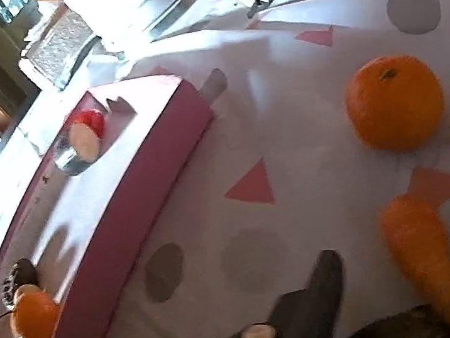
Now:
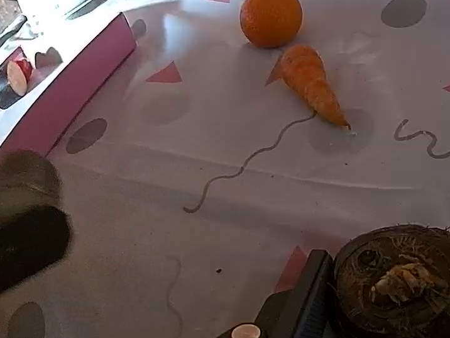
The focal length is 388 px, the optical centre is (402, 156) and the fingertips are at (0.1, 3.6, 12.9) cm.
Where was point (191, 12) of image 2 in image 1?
[282, 63]
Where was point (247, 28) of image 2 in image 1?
[361, 124]
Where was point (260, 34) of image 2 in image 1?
[380, 138]
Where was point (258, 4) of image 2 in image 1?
[374, 93]
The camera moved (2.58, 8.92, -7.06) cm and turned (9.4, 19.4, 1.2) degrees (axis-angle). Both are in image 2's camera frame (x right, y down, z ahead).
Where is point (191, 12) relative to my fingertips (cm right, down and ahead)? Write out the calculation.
Match in image 1: (282, 63)
Lens distortion: too large to triangulate
Depth ≈ 24.5 cm
Right of the camera ≈ -15.8 cm
Down from the camera ≈ -10.8 cm
Offset = (right, down, depth) − fingertips = (-15.8, -10.8, 24.5) − (0.1, 3.6, 12.9) = (-15.9, -14.4, 11.6) cm
Between the fingers? no
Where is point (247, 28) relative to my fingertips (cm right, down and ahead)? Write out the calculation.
Match in image 1: (361, 124)
Lens distortion: too large to triangulate
Depth ≈ 20.7 cm
Right of the camera ≈ -9.1 cm
Down from the camera ≈ -7.5 cm
Offset = (right, down, depth) − fingertips = (-9.1, -7.5, 20.7) − (0.1, 3.6, 12.9) = (-9.2, -11.1, 7.8) cm
Between the fingers? no
